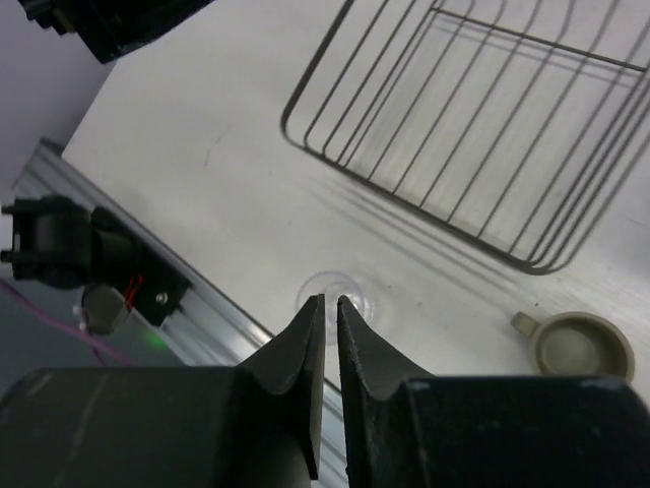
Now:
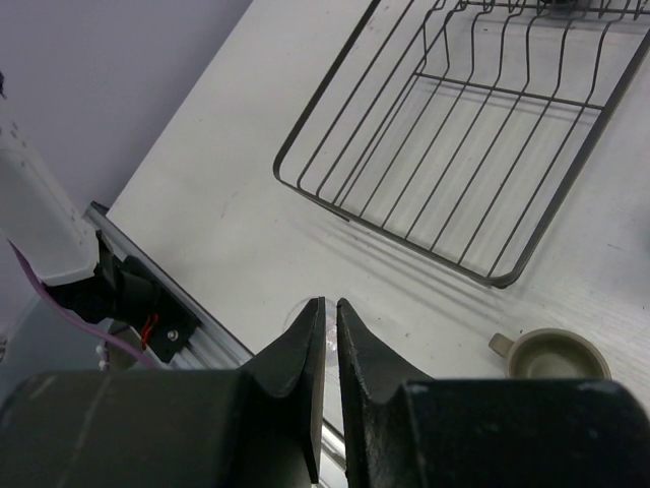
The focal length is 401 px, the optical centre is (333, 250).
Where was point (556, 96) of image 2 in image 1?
[593, 51]
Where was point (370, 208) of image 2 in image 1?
[380, 169]
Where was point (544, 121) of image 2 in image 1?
[579, 79]
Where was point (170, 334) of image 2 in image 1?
[158, 298]
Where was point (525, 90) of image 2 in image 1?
[559, 42]
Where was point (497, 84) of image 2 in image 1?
[527, 31]
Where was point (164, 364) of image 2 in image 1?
[154, 328]
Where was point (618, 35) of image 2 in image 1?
out of view
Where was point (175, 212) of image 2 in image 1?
[148, 156]
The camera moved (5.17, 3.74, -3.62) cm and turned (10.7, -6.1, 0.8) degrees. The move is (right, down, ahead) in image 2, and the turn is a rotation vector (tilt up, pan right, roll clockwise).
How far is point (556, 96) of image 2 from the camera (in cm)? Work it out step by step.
Match in image 1: (593, 51)
Lens distortion: small
With the camera's turn undone = (593, 51) rotated by (-10.7, 6.1, -0.8) degrees = (633, 123)
Shift in x = 633 − 556 = 77 px
Pixels from centre = 633 − 333 = 300 px
Depth = (focal length × move right − pixels from centre × move ahead) / shift = (401 × 5.17 − 300 × (-3.62)) / 77 = (2073.17 − (-1086)) / 77 = 3159.17 / 77 = 41.0 cm
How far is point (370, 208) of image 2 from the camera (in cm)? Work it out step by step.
Match in image 1: (380, 169)
Lens distortion: small
With the camera's turn undone = (380, 169) rotated by (-10.7, 6.1, -0.8) degrees = (422, 243)
Shift in x = 422 − 370 = 52 px
Pixels from centre = 422 − 333 = 89 px
Depth = (focal length × move right − pixels from centre × move ahead) / shift = (401 × 5.17 − 89 × (-3.62)) / 52 = (2073.17 − (-322.18)) / 52 = 2395.35 / 52 = 46.1 cm
